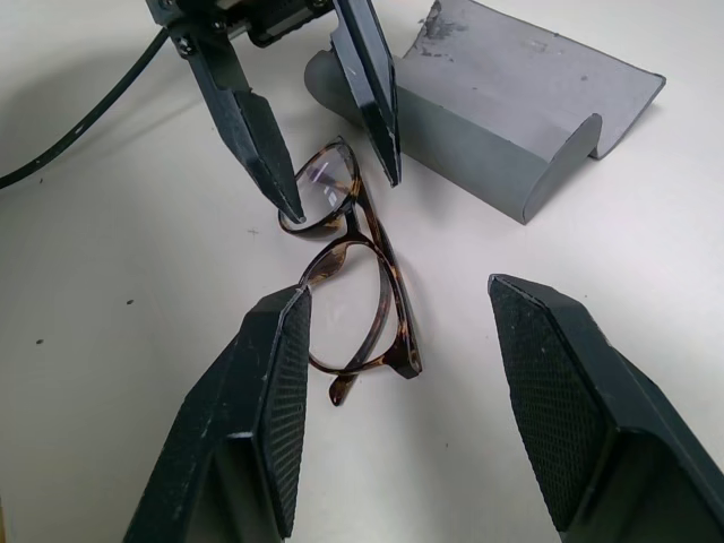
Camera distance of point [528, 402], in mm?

83 millimetres.

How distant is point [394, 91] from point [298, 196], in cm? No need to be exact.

5 centimetres.

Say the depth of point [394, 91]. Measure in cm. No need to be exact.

17 centimetres.

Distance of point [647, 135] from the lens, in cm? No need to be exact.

23 centimetres.

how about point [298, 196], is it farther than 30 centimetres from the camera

No.

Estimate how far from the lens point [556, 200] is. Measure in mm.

207 millimetres.

